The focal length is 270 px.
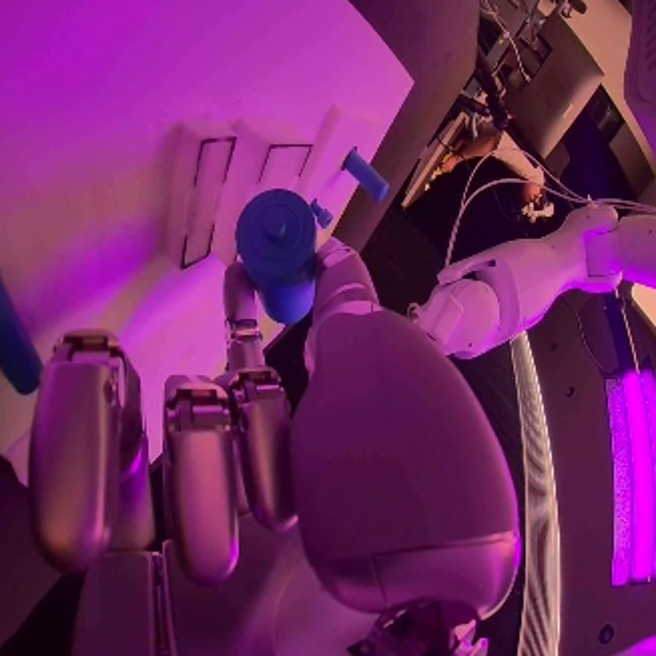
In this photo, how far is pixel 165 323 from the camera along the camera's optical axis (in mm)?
154

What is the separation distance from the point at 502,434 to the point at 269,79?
2378 millimetres

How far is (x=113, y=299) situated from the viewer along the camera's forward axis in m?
0.100

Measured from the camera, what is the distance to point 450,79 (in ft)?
1.258

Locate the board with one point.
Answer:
[65,111]

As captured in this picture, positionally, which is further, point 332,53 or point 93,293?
point 332,53

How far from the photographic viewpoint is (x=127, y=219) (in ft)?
0.281

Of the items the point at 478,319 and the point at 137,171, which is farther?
the point at 478,319

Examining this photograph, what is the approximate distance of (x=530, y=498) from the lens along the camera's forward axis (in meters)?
1.590

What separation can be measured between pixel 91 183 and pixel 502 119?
899mm

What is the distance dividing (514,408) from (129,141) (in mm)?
2862

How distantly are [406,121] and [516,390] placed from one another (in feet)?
9.275

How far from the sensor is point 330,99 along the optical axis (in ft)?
0.507

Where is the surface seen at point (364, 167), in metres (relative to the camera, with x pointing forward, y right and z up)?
(0.218, 0.033, 0.110)

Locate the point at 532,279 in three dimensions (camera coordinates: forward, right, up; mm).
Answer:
(337, 303, 60)

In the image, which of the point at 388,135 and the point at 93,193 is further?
the point at 388,135

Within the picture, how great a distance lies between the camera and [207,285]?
17.4 centimetres

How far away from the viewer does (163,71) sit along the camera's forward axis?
6.3cm
